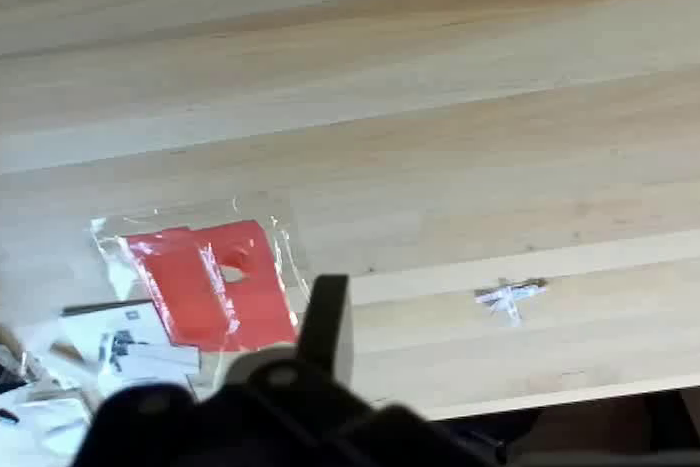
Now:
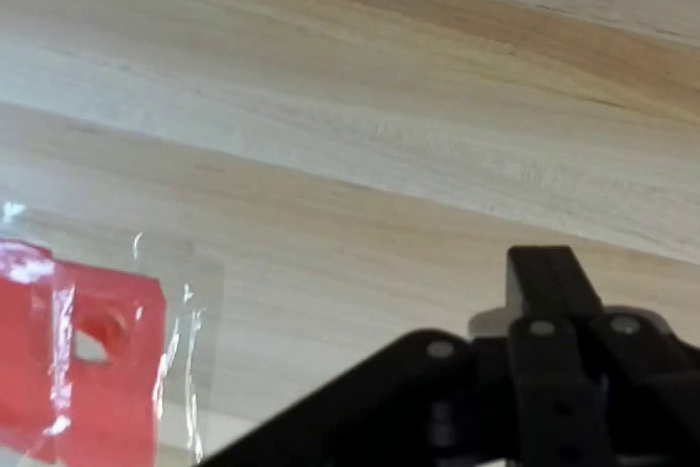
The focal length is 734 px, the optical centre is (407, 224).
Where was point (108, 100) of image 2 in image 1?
[186, 131]
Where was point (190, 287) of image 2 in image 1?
[274, 216]
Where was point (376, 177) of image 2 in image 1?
[350, 113]
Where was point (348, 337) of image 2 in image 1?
[374, 209]
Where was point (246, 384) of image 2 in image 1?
[329, 259]
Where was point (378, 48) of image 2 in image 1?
[320, 44]
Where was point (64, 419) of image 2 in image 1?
[234, 321]
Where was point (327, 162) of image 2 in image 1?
[320, 116]
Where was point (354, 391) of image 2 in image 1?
on the gripper
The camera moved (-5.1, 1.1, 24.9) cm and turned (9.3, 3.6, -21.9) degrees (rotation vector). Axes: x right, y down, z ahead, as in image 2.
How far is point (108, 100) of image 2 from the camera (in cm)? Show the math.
In image 1: (186, 131)
Lens distortion: small
Corrected for the turn = (186, 131) rotated by (-9.3, -3.6, 21.9) degrees = (169, 163)
Disparity in y = 163 − 100 = 63 px
Pixels from centre = 163 − 224 = -61 px
Depth = (focal length × move down − pixels from centre × move ahead) / disparity = (734 × 1.1 − (-61) × 24.9) / 63 = (807.4 − (-1518.9)) / 63 = 2326.3 / 63 = 36.9 cm
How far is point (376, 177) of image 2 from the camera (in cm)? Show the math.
In image 1: (350, 113)
Lens distortion: small
Corrected for the turn = (350, 113) rotated by (-9.3, -3.6, 21.9) degrees = (328, 208)
Disparity in x = 328 − 376 = -48 px
Pixels from centre = 328 − 407 = -79 px
Depth = (focal length × move right − pixels from centre × move ahead) / disparity = (734 × (-5.1) − (-79) × 24.9) / (-48) = (-3743.4 − (-1967.1)) / (-48) = -1776.3 / (-48) = 37.0 cm
